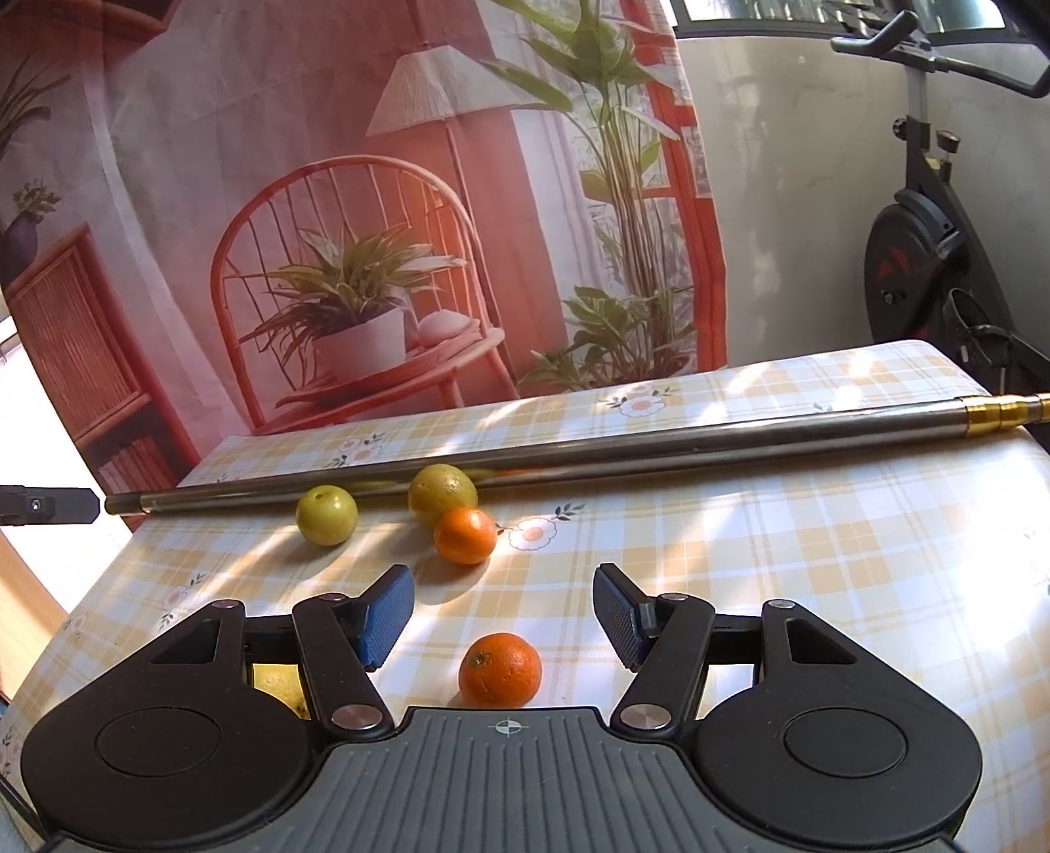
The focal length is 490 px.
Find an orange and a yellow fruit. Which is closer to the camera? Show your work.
Orange: pixel (501, 670), depth: about 20.0 cm
Yellow fruit: pixel (326, 514), depth: about 33.8 cm
Depths: 20.0 < 33.8
Closer: orange
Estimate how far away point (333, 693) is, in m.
0.061
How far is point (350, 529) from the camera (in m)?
0.350
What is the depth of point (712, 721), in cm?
5.1
